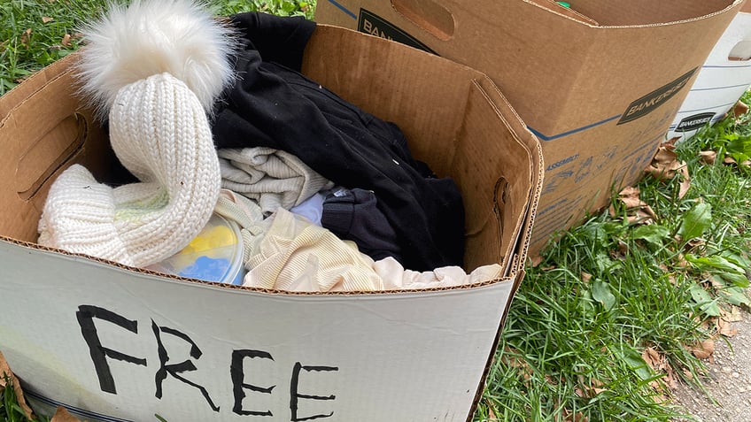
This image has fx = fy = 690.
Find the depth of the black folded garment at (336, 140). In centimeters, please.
65.8
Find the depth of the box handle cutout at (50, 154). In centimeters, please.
62.6
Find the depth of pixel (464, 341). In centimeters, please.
49.4
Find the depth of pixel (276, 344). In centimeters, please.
49.3
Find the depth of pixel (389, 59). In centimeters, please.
75.2
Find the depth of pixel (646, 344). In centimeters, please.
78.2
